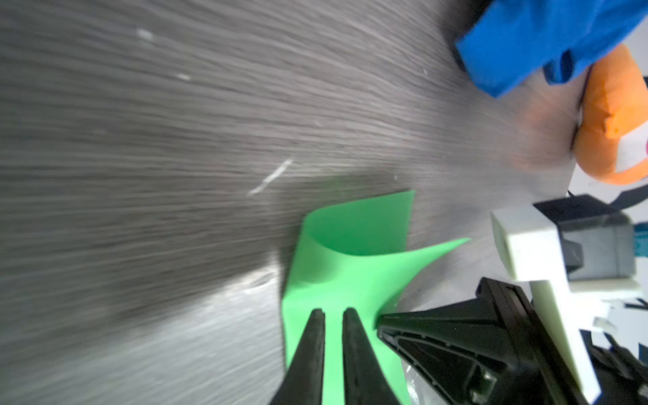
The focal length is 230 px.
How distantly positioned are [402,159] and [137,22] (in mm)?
130

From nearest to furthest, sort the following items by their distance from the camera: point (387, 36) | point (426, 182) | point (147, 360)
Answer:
point (147, 360), point (387, 36), point (426, 182)

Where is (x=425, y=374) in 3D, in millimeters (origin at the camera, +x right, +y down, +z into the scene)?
(67, 118, 159)

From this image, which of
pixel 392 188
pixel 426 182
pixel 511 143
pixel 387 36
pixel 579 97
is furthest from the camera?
pixel 579 97

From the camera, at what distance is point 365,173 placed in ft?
0.422

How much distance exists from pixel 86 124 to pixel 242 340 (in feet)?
0.328

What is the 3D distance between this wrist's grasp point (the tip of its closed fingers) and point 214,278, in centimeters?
5.1

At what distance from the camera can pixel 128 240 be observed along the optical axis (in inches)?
2.96

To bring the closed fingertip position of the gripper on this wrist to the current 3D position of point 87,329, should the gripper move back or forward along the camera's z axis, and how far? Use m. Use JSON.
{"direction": "back", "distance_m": 0.019}

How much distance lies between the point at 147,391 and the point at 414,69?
0.624ft

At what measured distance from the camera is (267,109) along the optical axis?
3.54 inches

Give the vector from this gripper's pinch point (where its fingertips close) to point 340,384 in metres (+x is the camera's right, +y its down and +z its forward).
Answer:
(0.007, 0.079, 0.072)

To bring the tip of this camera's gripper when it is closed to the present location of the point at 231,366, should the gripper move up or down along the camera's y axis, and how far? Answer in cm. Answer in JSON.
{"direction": "down", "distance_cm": 2.8}

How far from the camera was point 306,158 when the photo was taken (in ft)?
0.344

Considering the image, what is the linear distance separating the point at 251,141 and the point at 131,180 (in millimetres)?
39

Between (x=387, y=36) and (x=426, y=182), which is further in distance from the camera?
(x=426, y=182)

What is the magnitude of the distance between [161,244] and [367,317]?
0.451ft

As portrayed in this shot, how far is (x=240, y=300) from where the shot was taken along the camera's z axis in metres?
0.104

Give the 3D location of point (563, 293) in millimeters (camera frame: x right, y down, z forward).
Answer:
(112, 45, 109)

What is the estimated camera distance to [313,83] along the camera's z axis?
0.321 ft

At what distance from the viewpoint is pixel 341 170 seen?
11.8 cm

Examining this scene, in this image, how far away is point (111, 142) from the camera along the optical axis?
6.7cm

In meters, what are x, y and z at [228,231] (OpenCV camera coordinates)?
(-0.042, 0.014, 0.093)

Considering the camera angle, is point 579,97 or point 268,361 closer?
point 268,361

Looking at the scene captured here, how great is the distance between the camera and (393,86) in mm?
125

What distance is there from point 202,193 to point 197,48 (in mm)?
45
